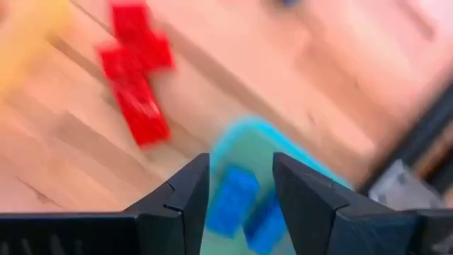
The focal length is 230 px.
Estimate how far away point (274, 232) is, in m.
0.24
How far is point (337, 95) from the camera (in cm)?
24.5
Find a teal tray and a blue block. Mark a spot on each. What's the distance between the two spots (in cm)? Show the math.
Teal tray: pixel (250, 141), depth ~ 24.5 cm
Blue block: pixel (235, 197), depth ~ 23.6 cm
Difference across the image ~ 5.9 cm
Depth difference = 24.5 - 23.6 = 0.9 cm
Straight-line distance = sqrt(difference across the image**2 + depth difference**2) = sqrt(5.9**2 + 0.9**2) = 6.0 cm
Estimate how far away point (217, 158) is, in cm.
24.5
